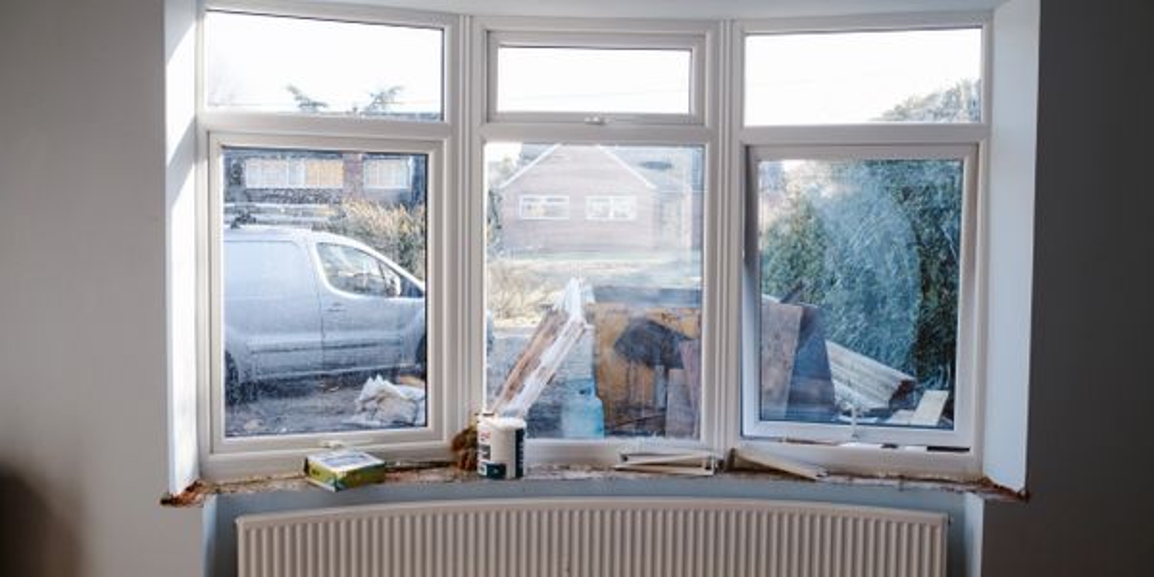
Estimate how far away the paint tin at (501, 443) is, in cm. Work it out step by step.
Opposite edges: (501, 416), (501, 479)
Actual span ≈ 21.2 cm
Span in pixels = 479 − 416 = 63 px
Focal length ≈ 830 px
Distance = focal length × actual span ÷ span in pixels = 830 × 21.2 ÷ 63 = 279.3 cm
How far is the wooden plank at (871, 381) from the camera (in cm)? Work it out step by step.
Opposite edges: (825, 343), (916, 382)
Actual span ≈ 36.2 cm
Span in pixels = √((916 − 825)² + (382 − 343)²) = 99 px
Distance = focal length × actual span ÷ span in pixels = 830 × 36.2 ÷ 99 = 303.5 cm
